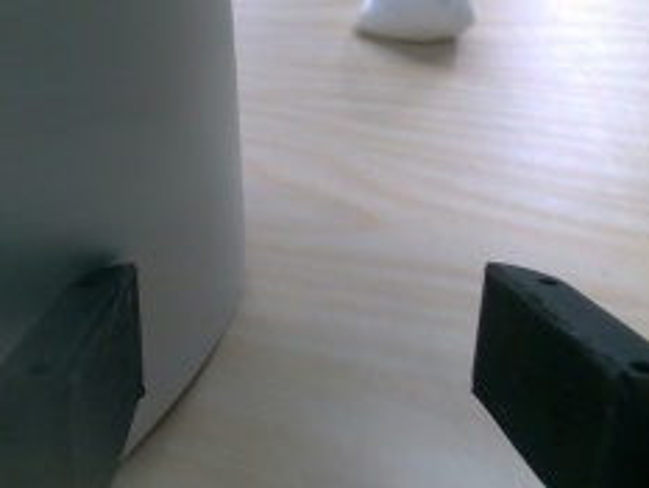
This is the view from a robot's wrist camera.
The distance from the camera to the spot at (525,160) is 8.9 inches.
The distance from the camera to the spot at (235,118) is 5.9 inches.
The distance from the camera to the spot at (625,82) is 10.0 inches.
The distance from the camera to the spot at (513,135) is 9.2 inches.
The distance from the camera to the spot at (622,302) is 7.4 inches.
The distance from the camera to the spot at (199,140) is 4.4 inches.
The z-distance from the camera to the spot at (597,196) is 8.5 inches.
